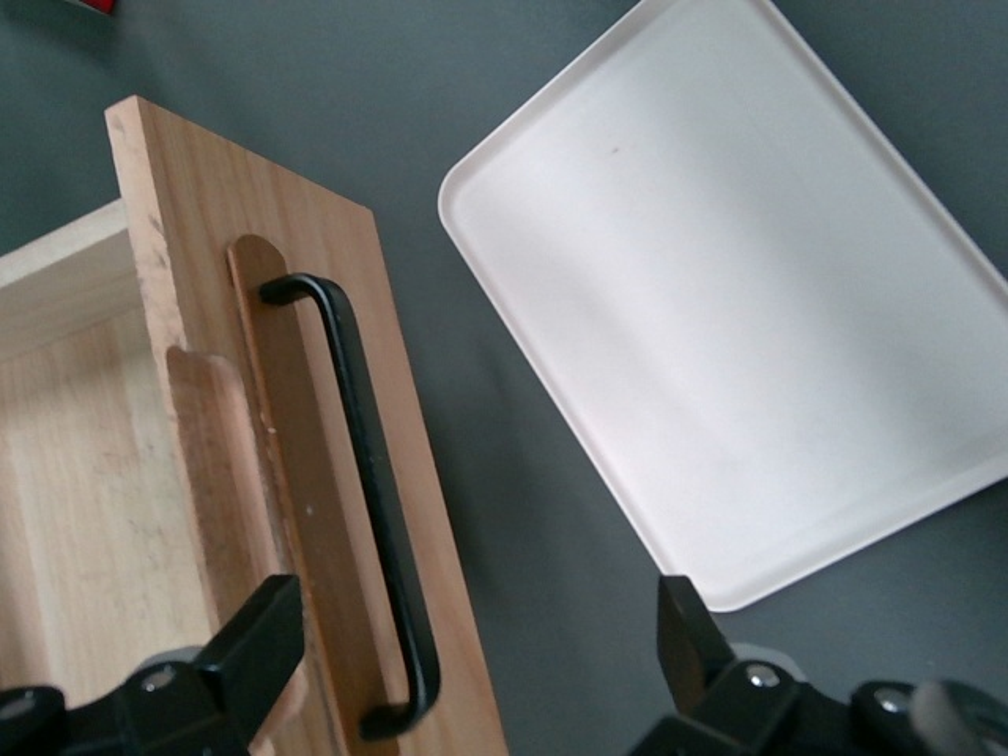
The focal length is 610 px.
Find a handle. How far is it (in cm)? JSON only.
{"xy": [372, 504], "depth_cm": 20.4}
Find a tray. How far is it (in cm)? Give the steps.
Pixel: (739, 301)
Edges: (592, 44), (898, 529)
Size in pixels = sqrt((898 - 592)^2 + (529 - 44)^2) = 573 px
Actual size ≈ 39.0 cm
Distance from the camera = focal length * actual size / size in pixels = 610 * 39.0 / 573 = 41.5 cm
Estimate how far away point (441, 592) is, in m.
0.286
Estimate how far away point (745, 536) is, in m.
0.409
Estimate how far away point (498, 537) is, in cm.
47.2
